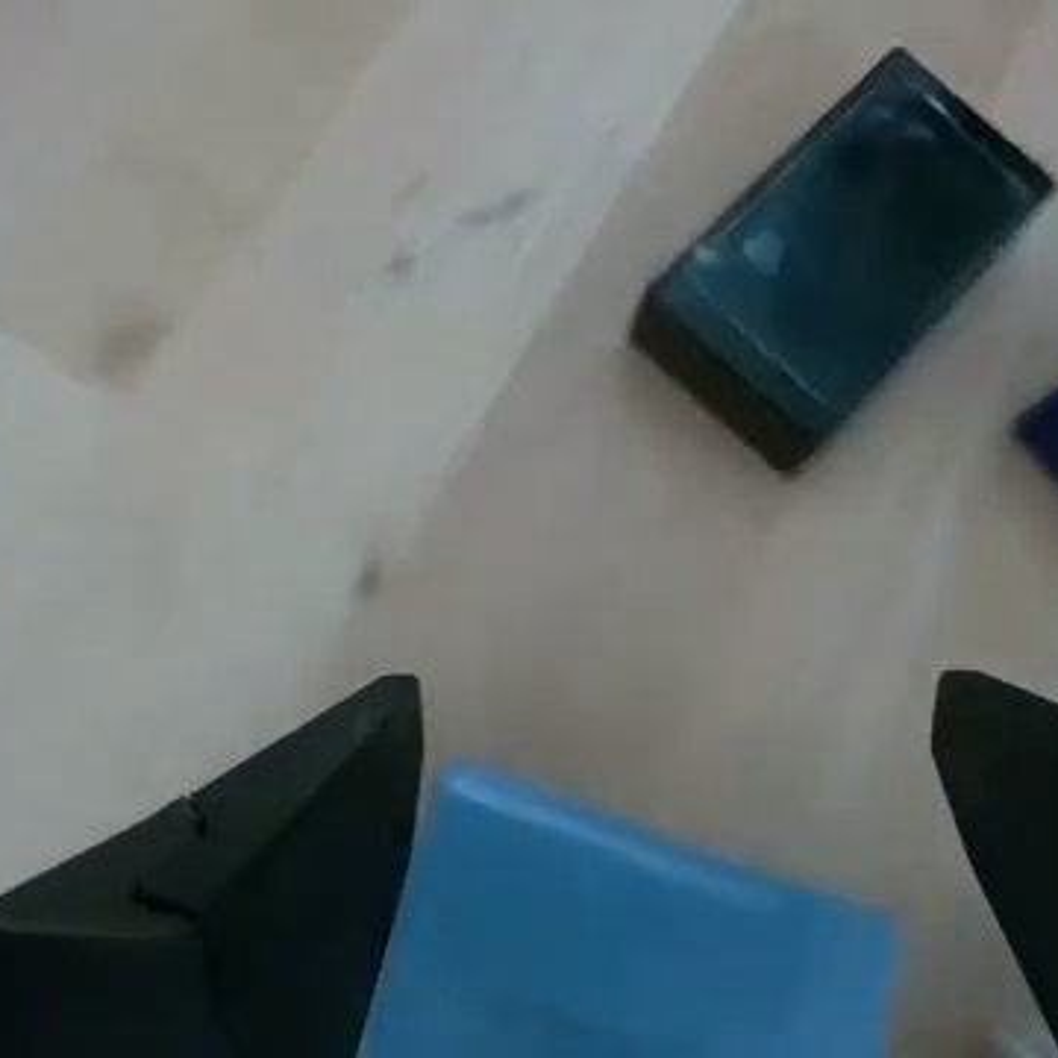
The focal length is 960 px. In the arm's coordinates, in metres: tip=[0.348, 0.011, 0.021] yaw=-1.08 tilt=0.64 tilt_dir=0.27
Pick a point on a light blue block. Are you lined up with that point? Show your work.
Light blue block: at (624, 941)
Going straight down, the gripper lands at: (629, 723)
Error right in the picture ≈ -0.006 m
Error up in the picture ≈ -0.025 m
Picture right, in the arm's axes = (cos(yaw), sin(yaw)) = (cos(-1.08), sin(-1.08)) = (0.471, -0.882)
Picture up, in the arm's axes = (-sin(yaw), cos(yaw)) = (0.882, 0.471)
Move = error right * picture right + error up * picture up = -0.006 * (0.471, -0.882) + (-0.025) * (0.882, 0.471) = (-0.025, -0.006) m
Target = tip + move = (0.348, 0.011) + (-0.025, -0.006) = (0.323, 0.005) m
Length of the move = sqrt((-0.025)^2 + (-0.006)^2) = 0.026 m
Lined up (within 0.02 m)? 0.026 >= 0.02, so no
